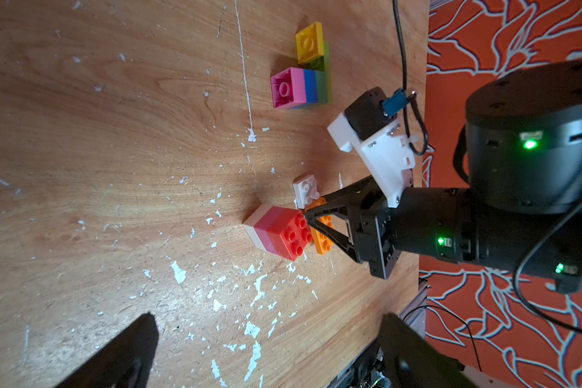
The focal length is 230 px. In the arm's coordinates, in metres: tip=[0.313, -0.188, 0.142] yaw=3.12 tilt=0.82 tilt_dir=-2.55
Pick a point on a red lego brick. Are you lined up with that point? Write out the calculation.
Red lego brick: at (289, 232)
Going straight down, the gripper lands at: (169, 257)
Error right in the picture ≈ 0.079 m
Error up in the picture ≈ 0.018 m
Picture right, in the arm's axes = (cos(yaw), sin(yaw)) = (cos(3.12), sin(3.12)) = (-1.000, 0.022)
Picture up, in the arm's axes = (-sin(yaw), cos(yaw)) = (-0.022, -1.000)
Move = error right × picture right + error up × picture up = 0.079 × (-1.000, 0.022) + 0.018 × (-0.022, -1.000) = (-0.079, -0.016) m
Goal = tip + move = (0.313, -0.188) + (-0.079, -0.016) = (0.234, -0.204) m
Length of the move = √((-0.079)² + (-0.016)²) = 0.081 m
Lined up (within 0.02 m)? 0.081 ≥ 0.02, so no
